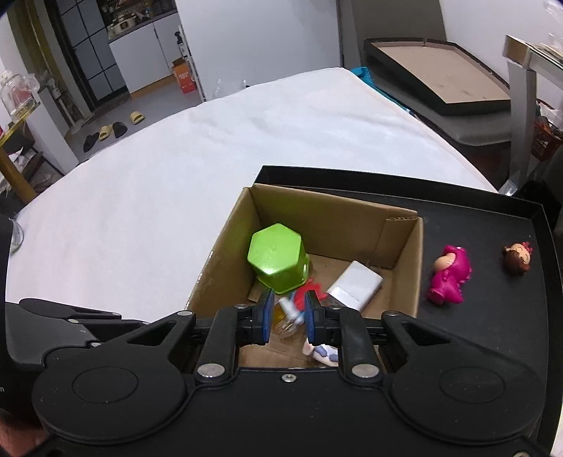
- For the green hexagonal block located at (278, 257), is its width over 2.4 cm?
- Yes.
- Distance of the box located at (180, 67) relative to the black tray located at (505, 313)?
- Close to 238.6 cm.
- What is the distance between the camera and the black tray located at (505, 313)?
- Its depth is about 21.8 cm.
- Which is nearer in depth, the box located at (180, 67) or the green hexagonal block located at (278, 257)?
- That would be the green hexagonal block.
